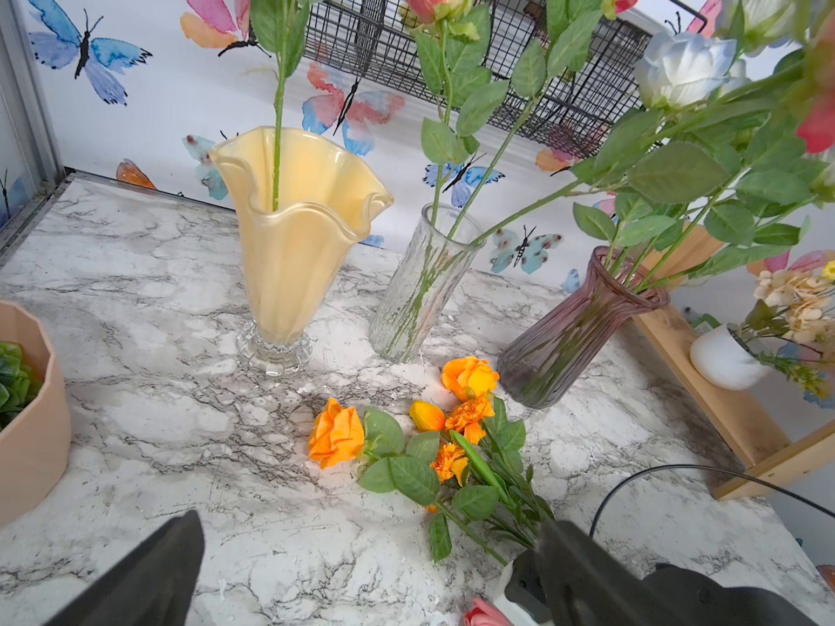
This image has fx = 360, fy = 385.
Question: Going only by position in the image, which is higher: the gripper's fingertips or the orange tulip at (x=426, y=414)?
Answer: The orange tulip at (x=426, y=414)

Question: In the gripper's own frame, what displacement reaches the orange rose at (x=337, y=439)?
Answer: 31mm left / 165mm down / 213mm forward

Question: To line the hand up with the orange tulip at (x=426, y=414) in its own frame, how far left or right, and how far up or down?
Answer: 68mm right / 188mm down

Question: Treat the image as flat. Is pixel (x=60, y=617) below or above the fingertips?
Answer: Below

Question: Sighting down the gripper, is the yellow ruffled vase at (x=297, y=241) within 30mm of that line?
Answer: No

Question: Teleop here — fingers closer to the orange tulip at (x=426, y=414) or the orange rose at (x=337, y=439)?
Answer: The orange rose

